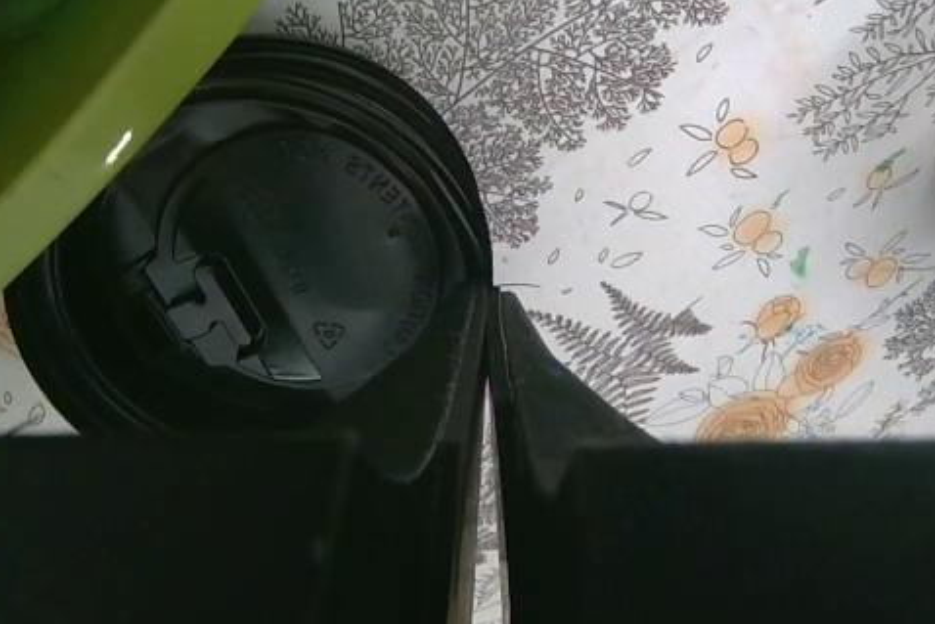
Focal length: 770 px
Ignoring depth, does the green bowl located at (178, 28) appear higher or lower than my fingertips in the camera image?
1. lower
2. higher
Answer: 2. higher
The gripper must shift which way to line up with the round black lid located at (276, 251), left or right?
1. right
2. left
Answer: 2. left
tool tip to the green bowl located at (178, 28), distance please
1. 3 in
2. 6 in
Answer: 1. 3 in
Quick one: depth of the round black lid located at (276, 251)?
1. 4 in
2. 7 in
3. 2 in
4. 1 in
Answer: 2. 7 in
